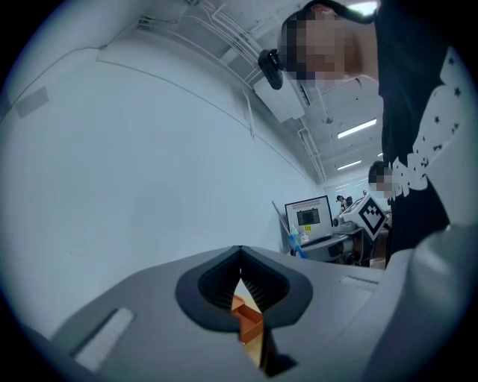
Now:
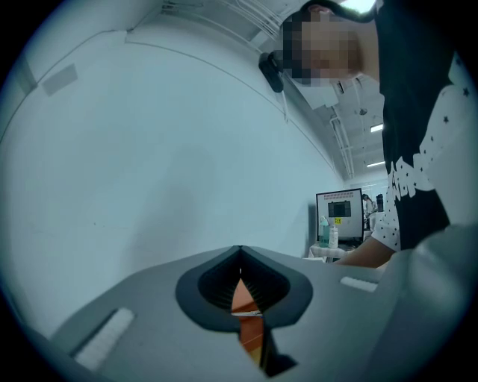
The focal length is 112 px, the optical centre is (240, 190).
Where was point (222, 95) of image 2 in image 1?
[185, 117]
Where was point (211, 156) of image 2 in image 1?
[171, 181]
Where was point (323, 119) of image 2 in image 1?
[292, 130]
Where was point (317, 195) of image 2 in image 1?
[286, 205]
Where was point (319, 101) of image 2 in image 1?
[286, 114]
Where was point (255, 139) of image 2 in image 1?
[217, 159]
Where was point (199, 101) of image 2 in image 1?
[160, 126]
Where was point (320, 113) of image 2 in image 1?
[289, 125]
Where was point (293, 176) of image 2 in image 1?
[260, 190]
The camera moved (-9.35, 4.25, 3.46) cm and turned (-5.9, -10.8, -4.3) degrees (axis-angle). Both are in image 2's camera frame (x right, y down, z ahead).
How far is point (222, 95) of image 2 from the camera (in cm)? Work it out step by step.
Same point in image 1: (185, 117)
Lens distortion: too large to triangulate
Depth ≈ 61.1 cm
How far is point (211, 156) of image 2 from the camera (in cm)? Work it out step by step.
Same point in image 1: (171, 181)
Lens distortion: too large to triangulate
Depth ≈ 51.0 cm
